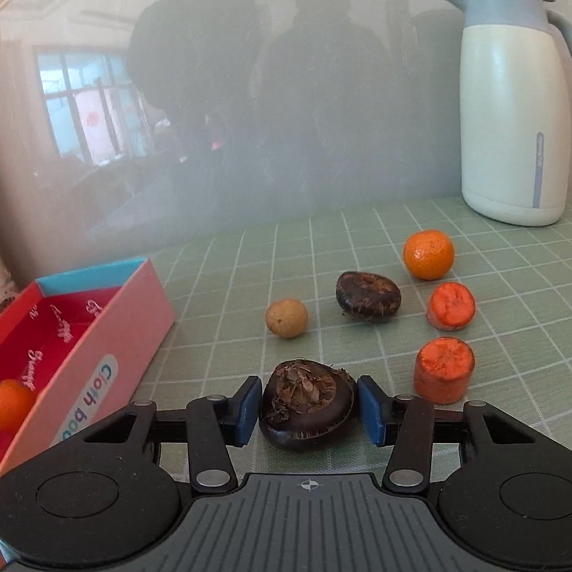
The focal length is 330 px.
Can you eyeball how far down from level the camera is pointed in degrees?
33
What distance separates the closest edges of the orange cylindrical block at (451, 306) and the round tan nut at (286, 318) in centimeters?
8
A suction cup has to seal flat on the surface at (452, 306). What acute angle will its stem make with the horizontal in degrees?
59
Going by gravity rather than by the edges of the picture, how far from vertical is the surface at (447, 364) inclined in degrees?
86
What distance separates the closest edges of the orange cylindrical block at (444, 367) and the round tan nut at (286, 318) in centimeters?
8
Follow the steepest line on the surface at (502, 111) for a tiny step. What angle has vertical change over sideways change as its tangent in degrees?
84
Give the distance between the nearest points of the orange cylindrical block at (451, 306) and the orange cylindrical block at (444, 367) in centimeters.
3
